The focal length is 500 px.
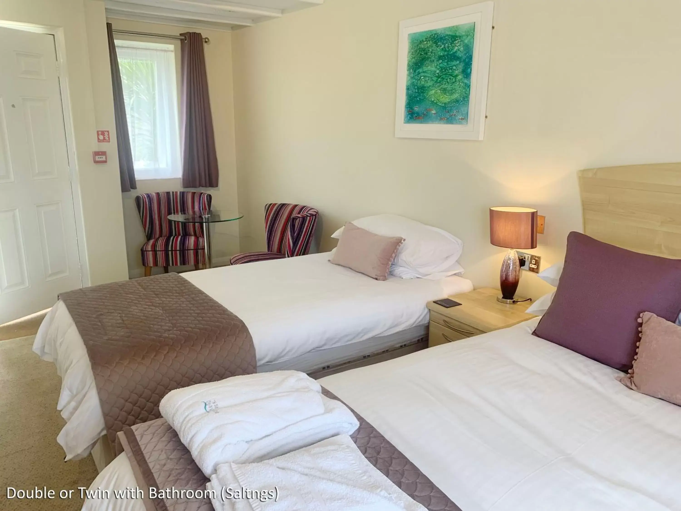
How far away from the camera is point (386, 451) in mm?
1336

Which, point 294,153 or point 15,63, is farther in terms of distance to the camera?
point 294,153

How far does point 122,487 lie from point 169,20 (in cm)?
441

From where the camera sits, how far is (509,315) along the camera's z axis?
2.55 m

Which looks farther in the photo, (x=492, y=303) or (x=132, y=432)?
(x=492, y=303)

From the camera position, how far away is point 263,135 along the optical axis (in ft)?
15.9

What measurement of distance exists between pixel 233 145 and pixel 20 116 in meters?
2.09

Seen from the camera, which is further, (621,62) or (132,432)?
(621,62)

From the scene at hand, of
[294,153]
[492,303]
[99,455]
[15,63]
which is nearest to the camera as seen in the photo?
[99,455]

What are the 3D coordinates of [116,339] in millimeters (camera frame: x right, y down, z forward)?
(-934, 352, 2090)

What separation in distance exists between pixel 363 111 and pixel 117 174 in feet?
6.95

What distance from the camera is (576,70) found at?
2.38m

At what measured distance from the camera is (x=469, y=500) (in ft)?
3.98

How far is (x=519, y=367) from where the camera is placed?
1.89 metres

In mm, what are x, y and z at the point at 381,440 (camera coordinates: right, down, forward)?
(113, 511, 1385)

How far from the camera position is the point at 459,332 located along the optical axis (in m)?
2.58

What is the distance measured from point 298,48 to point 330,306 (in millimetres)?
2593

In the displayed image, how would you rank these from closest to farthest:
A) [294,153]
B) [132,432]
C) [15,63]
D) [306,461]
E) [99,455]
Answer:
[306,461]
[132,432]
[99,455]
[15,63]
[294,153]

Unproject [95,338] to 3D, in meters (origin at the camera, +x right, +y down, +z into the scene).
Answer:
(-1.03, 0.35, 2.10)

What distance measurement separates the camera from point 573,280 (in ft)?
6.68

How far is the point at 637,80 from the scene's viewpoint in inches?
85.2

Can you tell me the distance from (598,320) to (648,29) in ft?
4.10

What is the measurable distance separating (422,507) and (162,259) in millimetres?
3987
